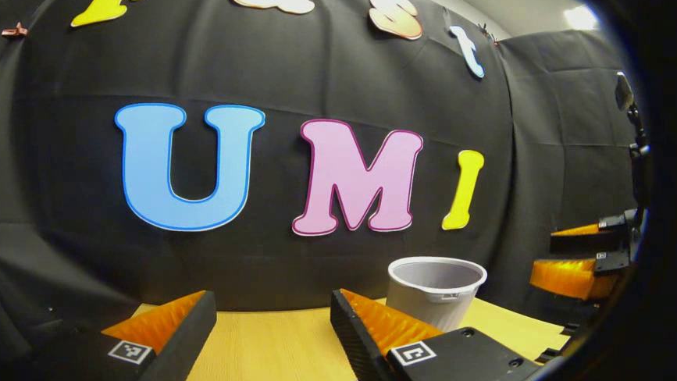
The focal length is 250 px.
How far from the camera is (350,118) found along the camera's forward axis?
21.73 inches

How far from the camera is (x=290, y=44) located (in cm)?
47.6

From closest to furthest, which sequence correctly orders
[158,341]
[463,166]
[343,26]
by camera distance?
[158,341], [343,26], [463,166]

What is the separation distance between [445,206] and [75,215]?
98.3 centimetres

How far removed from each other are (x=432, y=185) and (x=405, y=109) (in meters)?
0.248

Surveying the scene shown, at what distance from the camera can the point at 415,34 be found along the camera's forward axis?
2.081 ft

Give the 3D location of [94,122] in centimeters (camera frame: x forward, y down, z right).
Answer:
(30.4, -15.7, -48.3)

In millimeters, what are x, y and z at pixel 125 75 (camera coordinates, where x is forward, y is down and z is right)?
(318, -276, -419)

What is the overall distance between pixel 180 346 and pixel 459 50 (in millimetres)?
1075

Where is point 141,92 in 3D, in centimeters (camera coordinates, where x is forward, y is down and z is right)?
(34.4, -22.6, -37.7)

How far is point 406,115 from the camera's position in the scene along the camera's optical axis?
24.34 inches

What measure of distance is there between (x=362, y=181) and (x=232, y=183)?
0.293m

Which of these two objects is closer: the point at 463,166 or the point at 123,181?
the point at 123,181

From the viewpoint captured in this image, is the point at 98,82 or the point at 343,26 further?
the point at 343,26

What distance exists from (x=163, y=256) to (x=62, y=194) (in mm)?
302

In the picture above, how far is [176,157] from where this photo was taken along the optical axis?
40.6 centimetres

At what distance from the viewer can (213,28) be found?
0.392 meters

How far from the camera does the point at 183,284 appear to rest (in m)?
0.478

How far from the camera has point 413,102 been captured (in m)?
0.627

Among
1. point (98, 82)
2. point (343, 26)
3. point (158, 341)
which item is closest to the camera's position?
point (158, 341)

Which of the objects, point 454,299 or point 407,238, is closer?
point 454,299

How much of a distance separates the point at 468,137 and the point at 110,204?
0.995 metres

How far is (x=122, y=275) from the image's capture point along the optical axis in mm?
400
